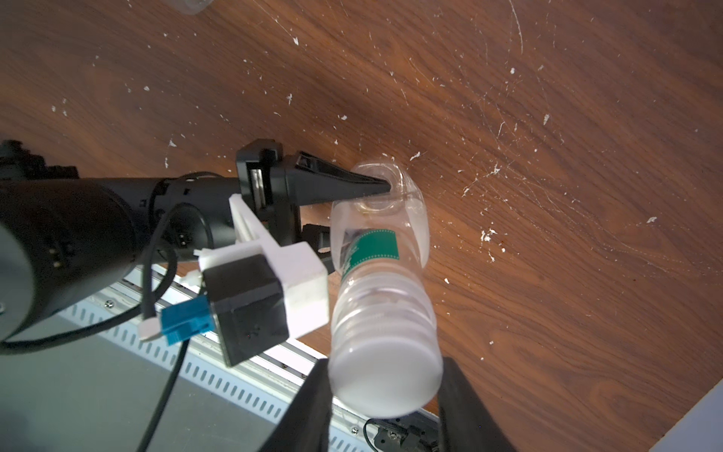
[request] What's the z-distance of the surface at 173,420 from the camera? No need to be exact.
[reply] Its depth is about 34 centimetres.
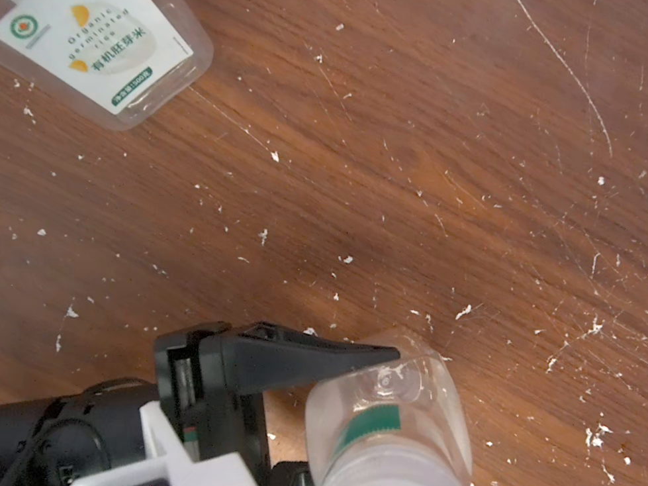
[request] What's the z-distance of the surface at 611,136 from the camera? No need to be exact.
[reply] Its depth is about 29 centimetres.
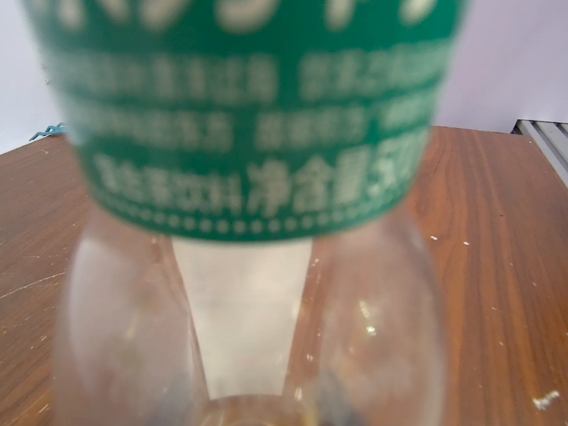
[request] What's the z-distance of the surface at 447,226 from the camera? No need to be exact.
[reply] Its depth is about 28 centimetres.
